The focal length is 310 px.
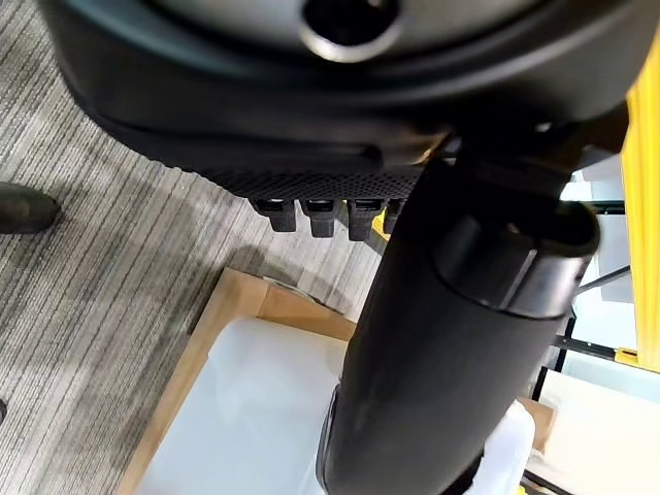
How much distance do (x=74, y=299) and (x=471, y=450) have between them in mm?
576

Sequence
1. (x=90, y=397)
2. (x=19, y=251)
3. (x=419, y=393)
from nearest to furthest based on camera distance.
(x=419, y=393)
(x=19, y=251)
(x=90, y=397)

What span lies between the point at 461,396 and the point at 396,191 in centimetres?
6.0

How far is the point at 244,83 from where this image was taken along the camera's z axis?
0.152ft

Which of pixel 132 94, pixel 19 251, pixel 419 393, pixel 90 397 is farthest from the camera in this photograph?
pixel 90 397

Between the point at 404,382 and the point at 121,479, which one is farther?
the point at 121,479

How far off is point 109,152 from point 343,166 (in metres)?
0.542

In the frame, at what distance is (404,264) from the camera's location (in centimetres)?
6.9

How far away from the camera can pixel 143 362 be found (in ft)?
1.731

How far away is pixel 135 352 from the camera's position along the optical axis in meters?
0.518

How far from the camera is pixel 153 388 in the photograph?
21.38 inches

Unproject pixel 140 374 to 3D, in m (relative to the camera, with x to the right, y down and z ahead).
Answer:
(-0.346, 0.194, 0.528)

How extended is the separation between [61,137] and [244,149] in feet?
1.778

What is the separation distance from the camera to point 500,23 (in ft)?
0.130

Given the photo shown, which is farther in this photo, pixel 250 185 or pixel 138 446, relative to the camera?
pixel 138 446

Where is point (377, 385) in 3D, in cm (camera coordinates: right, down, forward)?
(0.9, 3.2, 8.0)

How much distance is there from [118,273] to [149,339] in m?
0.123

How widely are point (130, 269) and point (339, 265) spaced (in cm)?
43.8

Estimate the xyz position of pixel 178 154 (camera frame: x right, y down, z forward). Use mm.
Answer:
(-33, -22, 63)

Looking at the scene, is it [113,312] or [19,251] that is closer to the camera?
[19,251]

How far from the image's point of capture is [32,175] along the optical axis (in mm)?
412

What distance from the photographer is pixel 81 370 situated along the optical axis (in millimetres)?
475

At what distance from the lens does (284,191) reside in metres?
0.097
